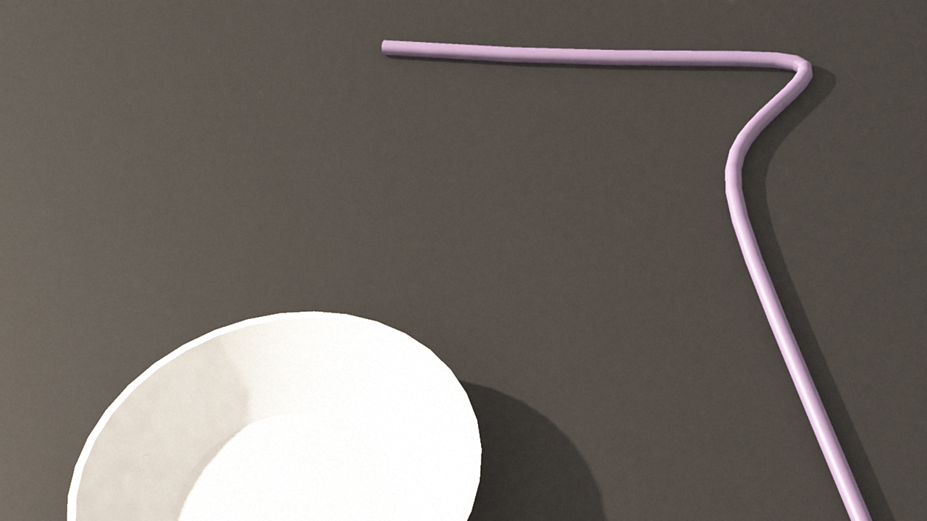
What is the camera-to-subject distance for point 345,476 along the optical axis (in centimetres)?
65.5

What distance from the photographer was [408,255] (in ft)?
2.395

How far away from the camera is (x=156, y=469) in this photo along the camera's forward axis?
2.178 feet

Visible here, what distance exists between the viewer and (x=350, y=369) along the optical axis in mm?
676

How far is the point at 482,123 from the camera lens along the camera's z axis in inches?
30.52

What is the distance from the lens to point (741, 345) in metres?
0.674

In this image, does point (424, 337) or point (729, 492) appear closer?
point (729, 492)

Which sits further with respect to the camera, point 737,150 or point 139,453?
point 737,150

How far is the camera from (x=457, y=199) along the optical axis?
747 mm

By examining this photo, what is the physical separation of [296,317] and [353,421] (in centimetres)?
4.6

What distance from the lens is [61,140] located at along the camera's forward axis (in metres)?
0.809

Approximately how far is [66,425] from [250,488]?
8.7cm

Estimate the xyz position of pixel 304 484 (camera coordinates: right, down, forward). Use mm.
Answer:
(-58, 82, 656)

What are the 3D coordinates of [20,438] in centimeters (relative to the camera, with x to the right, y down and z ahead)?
(-17.1, 6.9, 69.6)

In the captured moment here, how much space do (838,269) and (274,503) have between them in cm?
23.2

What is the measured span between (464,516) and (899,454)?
15.5 cm

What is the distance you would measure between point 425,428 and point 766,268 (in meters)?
0.148

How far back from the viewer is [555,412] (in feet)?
2.184

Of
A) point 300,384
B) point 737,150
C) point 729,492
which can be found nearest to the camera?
point 729,492

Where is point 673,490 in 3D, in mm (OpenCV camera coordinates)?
(74, 81, 635)

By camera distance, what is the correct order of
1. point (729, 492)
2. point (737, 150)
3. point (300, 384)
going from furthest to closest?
point (737, 150), point (300, 384), point (729, 492)

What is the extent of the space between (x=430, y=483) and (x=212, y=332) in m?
0.109
